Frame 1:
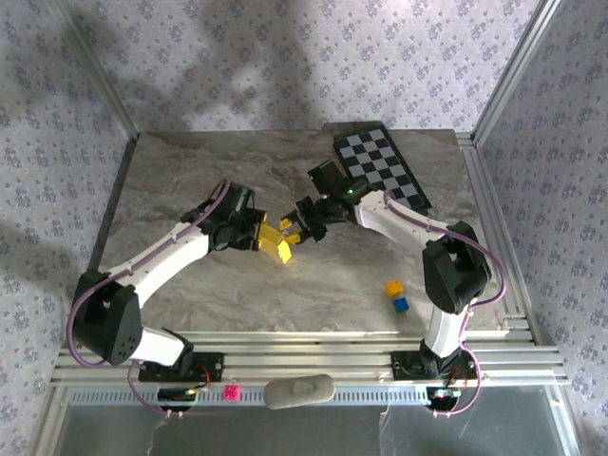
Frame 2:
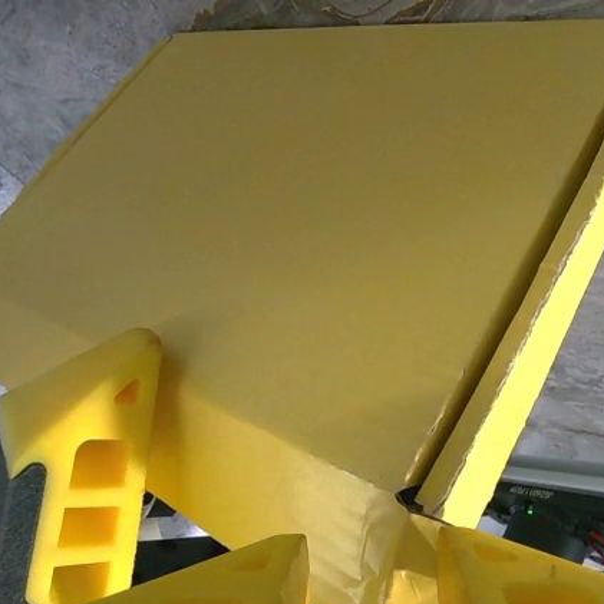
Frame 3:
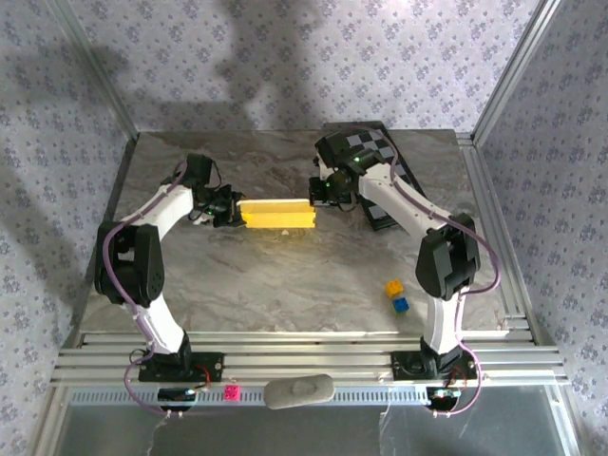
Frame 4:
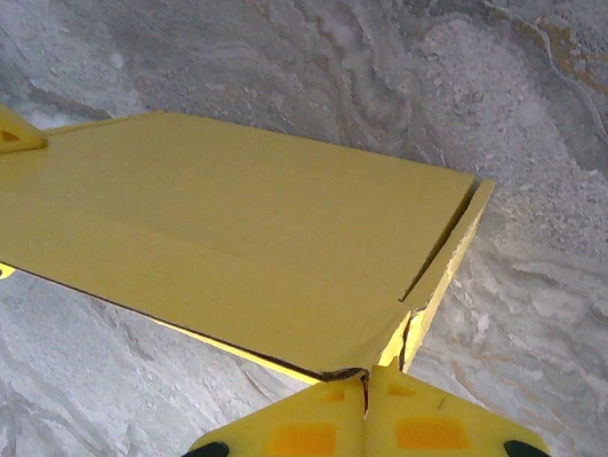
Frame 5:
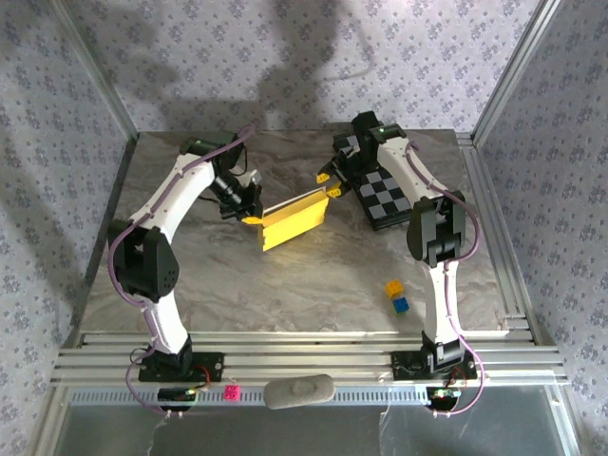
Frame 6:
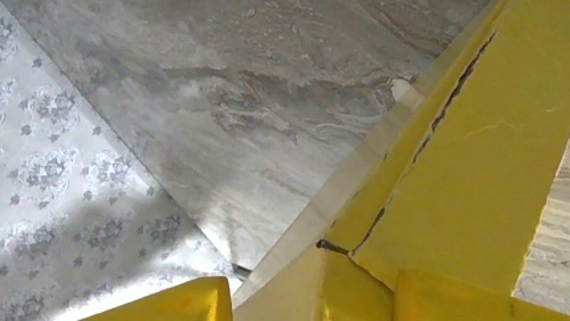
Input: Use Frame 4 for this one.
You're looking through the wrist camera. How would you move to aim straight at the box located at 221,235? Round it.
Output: Slide 4 cm left and 1 cm up.
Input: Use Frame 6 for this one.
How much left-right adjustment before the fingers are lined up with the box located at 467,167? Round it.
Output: Maybe 4 cm right.
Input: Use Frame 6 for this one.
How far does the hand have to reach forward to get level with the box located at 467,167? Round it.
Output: 3 cm or so.
